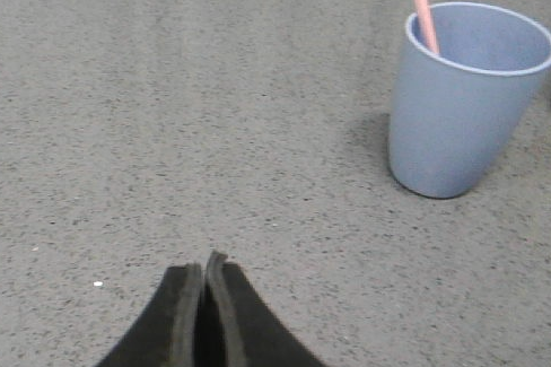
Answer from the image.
<question>Suppose two grippers wait at opposite side edges of the image. Which one, left or right, has the longer reach to the matte light blue-grey tumbler cup?</question>
<answer>left</answer>
<question>Which border of the frame, left or right, lies furthest from the matte light blue-grey tumbler cup?</question>
<answer>left</answer>
